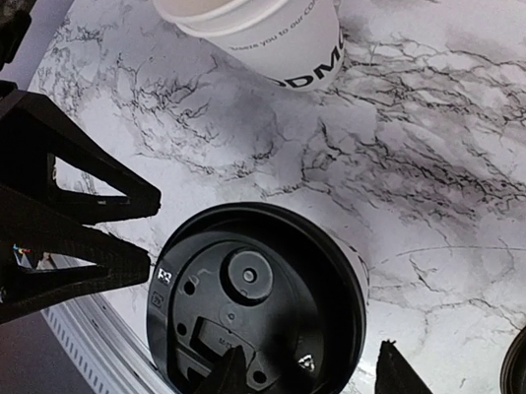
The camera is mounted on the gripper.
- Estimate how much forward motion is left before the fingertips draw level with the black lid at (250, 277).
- 2.4cm
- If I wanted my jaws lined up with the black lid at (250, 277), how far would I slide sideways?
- Left: 2.0cm
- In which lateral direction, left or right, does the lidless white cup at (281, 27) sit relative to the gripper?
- Left
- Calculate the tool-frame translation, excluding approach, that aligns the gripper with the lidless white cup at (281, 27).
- Left: 1.3cm, up: 9.3cm
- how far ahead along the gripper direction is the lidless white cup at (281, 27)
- 11.3cm
